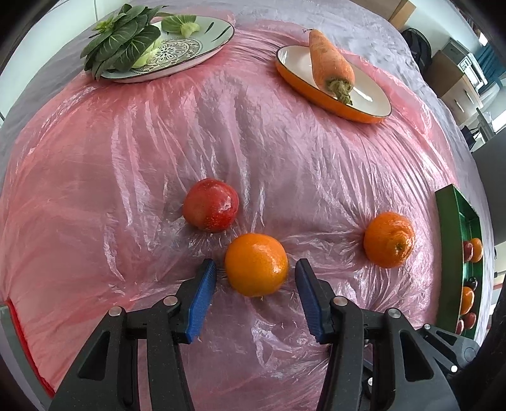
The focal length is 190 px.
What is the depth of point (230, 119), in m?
0.139
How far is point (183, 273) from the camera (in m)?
0.107
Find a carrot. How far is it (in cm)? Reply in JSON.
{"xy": [332, 73], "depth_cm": 15.3}
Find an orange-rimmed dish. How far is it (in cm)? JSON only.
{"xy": [371, 106], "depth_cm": 19.7}
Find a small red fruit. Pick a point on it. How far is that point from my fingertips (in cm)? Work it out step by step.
Where the fingertips would meet: pixel (253, 263), depth ~ 13.1 cm
Small red fruit: pixel (211, 203), depth ~ 10.6 cm
Forward = object depth - fingertip depth = 10.6 - 13.1 = -2.5 cm
Right of the fingertips ~ -2.3 cm
Down from the fingertips ~ -4.0 cm
Distance = sqrt(forward**2 + right**2 + down**2) = sqrt((-2.5)**2 + (-2.3)**2 + (-4.0)**2) = 5.2 cm
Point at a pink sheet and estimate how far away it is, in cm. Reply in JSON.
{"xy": [104, 166], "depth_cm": 10.4}
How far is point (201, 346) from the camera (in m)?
0.095
